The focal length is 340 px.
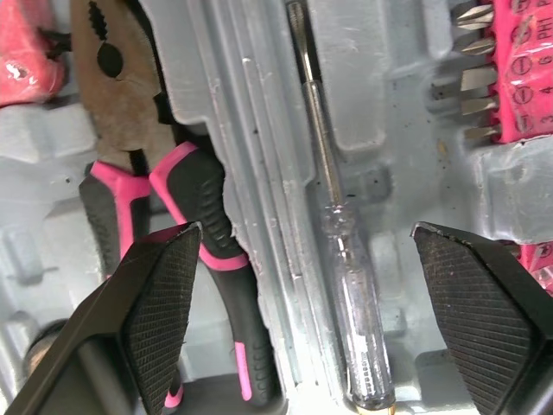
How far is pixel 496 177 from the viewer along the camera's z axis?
0.328 feet

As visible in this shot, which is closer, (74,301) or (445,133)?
(445,133)

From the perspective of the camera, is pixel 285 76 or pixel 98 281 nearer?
pixel 285 76

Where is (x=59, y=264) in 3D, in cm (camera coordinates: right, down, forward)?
(-8.0, 2.1, 12.3)

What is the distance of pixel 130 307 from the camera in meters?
0.061

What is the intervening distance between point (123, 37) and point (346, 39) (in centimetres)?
6.6

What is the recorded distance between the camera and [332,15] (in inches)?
3.75

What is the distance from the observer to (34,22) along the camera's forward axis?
10.3cm

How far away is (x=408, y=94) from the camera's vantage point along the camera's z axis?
0.338 ft

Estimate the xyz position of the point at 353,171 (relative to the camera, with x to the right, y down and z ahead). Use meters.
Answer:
(0.024, -0.011, 0.110)

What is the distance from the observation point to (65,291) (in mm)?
134

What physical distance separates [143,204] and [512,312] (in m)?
0.106

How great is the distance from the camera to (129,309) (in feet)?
0.197

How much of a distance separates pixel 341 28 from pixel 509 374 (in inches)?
3.62

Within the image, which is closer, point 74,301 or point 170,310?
point 170,310

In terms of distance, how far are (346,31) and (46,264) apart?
13.6 cm

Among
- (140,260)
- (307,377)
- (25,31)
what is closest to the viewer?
(140,260)

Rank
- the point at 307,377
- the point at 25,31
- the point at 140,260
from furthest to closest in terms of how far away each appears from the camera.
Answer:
the point at 307,377
the point at 25,31
the point at 140,260

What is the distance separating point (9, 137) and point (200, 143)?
0.213ft

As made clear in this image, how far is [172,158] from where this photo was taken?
0.106 meters

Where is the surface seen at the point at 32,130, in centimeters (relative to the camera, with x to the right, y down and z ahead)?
(-8.2, -2.5, 11.2)

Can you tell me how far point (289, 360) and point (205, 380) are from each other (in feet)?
0.134

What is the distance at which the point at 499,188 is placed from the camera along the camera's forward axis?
10.0 centimetres
